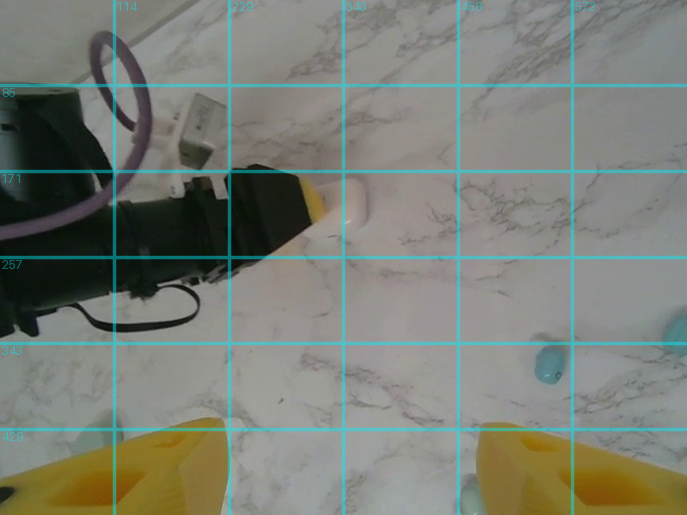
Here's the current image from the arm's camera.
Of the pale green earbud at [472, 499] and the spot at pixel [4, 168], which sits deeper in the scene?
the pale green earbud at [472, 499]
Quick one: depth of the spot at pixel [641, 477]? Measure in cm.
~6.5 cm
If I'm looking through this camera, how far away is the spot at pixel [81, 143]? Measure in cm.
~24.9 cm
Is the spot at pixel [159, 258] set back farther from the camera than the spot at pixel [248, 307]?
no
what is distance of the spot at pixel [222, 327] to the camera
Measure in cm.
~42.5 cm
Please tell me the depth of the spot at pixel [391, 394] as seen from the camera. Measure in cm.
~32.5 cm
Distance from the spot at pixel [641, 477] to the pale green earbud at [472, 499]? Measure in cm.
~24.8 cm
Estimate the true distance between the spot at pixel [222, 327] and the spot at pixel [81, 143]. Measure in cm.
~21.9 cm
